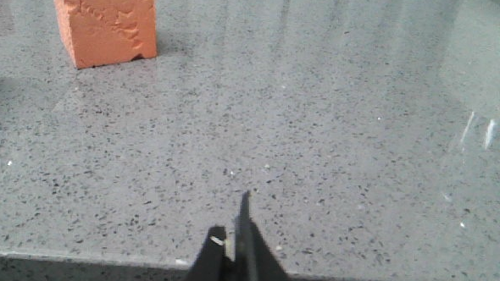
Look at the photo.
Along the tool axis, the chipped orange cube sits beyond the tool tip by 210 mm.
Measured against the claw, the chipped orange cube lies left.
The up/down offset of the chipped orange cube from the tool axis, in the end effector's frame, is 61 mm up.
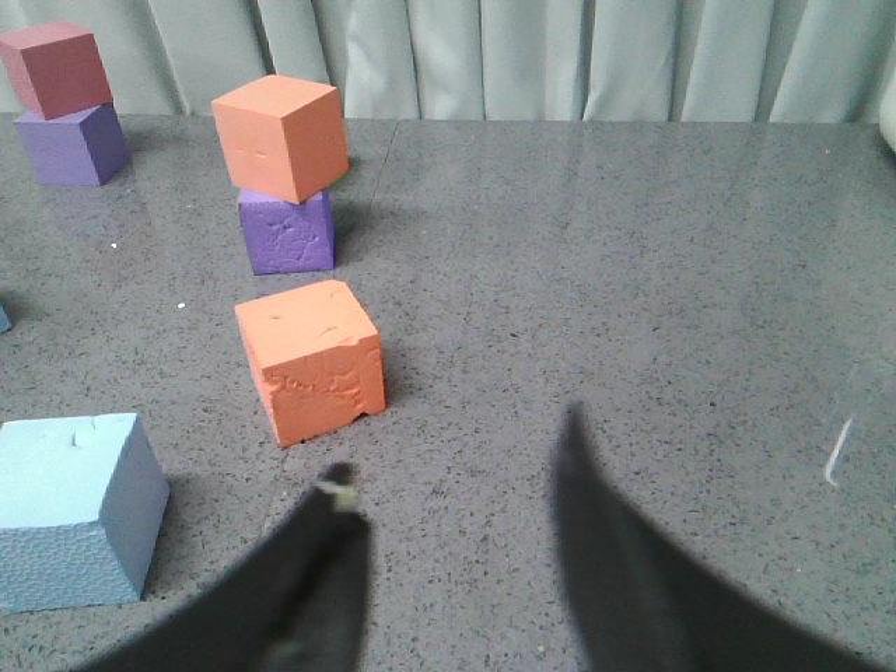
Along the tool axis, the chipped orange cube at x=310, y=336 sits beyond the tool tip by 237 mm.
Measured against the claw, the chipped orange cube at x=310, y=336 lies left.
